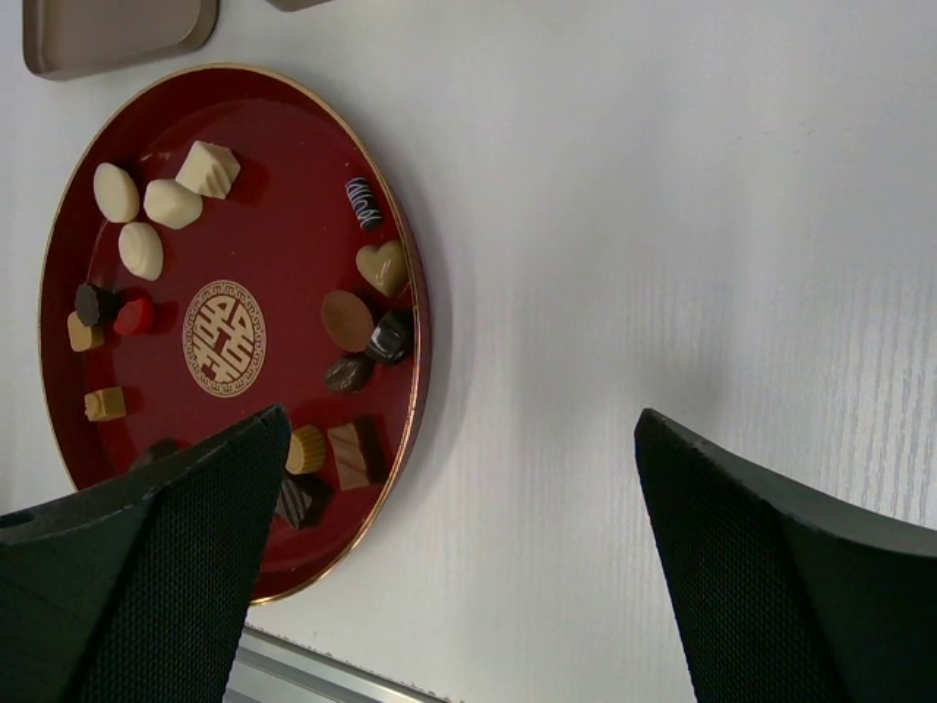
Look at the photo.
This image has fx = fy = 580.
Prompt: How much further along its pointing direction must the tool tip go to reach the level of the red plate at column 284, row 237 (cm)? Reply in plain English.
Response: Measured along the approach axis, the fingertips are short of the red plate at column 284, row 237 by 17.0cm.

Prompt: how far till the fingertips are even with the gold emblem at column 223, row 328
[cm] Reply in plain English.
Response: Looking down the gripper's axis, the fingertips are behind the gold emblem at column 223, row 328 by 14.6cm.

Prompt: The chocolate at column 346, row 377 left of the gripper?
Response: Yes

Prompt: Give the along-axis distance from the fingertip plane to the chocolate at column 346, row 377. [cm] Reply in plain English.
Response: In the pointing direction, the distance still to close between the jaws and the chocolate at column 346, row 377 is 9.3cm.

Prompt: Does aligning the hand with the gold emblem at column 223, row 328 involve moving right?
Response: No

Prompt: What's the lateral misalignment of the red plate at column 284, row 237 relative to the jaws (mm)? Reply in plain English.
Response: For the fingers to line up with the red plate at column 284, row 237, the hand should shift 102mm to the left.

